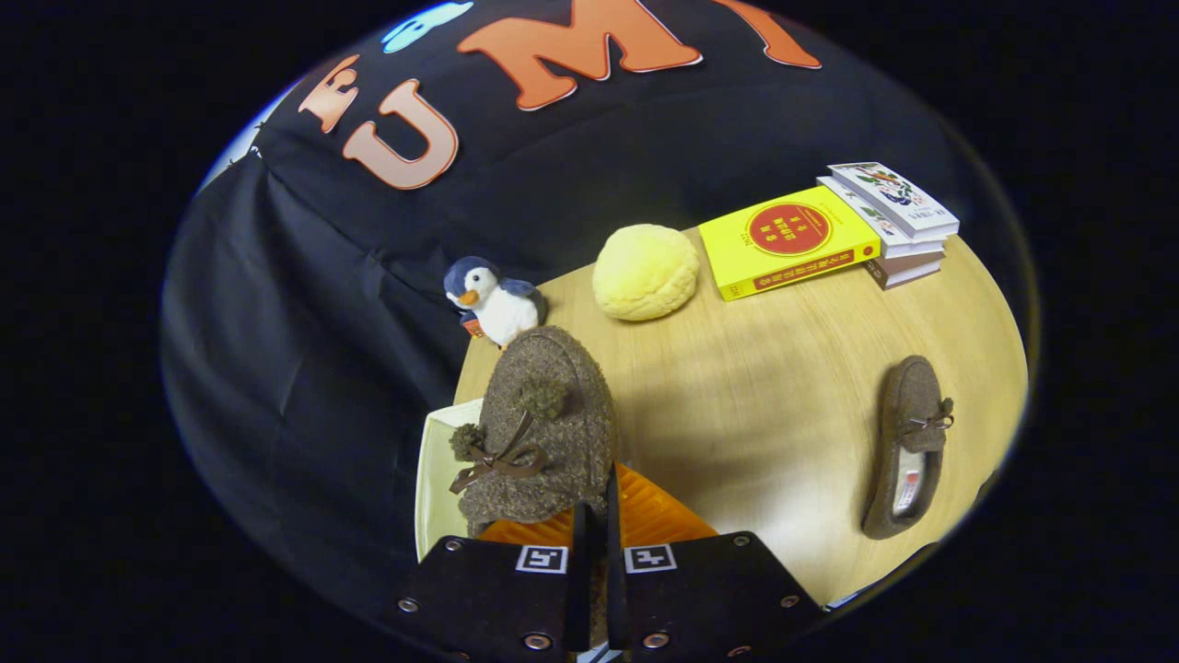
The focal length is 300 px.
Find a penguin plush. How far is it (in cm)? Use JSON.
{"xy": [505, 302], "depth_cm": 51.8}
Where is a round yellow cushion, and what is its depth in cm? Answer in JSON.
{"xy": [648, 261], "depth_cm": 38.9}
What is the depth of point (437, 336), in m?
0.909
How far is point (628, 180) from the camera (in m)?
0.531
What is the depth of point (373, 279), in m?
0.716
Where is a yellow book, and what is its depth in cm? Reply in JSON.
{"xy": [799, 236], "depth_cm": 35.0}
